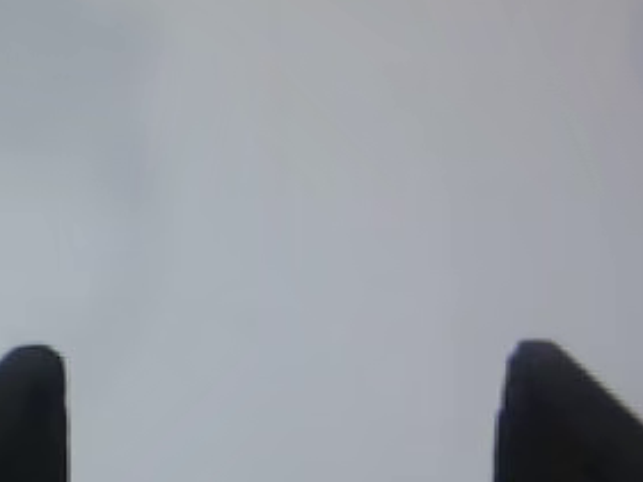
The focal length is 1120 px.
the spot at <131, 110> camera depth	37.2 centimeters
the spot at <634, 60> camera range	38.0 centimeters
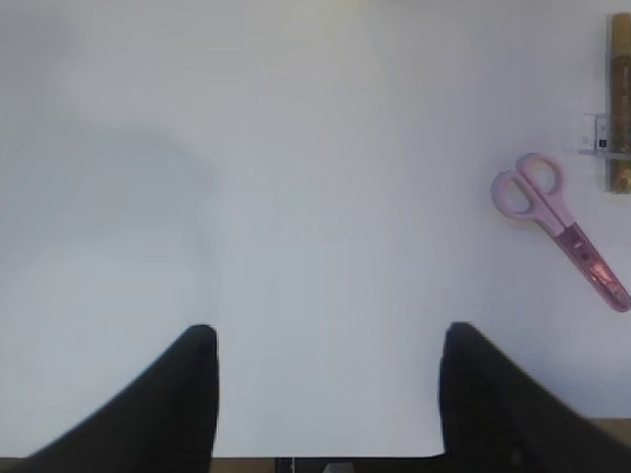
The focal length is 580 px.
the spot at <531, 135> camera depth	40.6 centimeters
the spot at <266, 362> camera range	38.2 centimeters
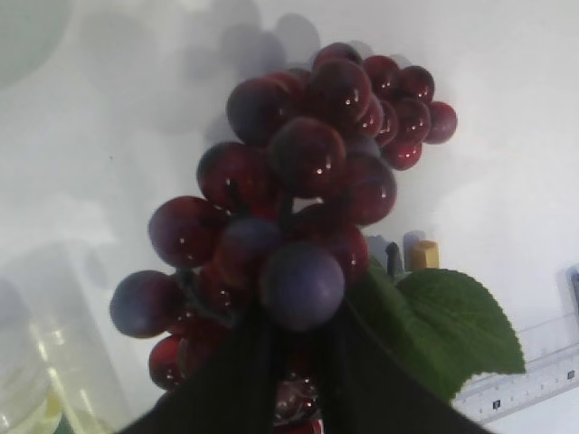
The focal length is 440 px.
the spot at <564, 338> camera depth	26.4 centimeters
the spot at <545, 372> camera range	26.6 centimeters
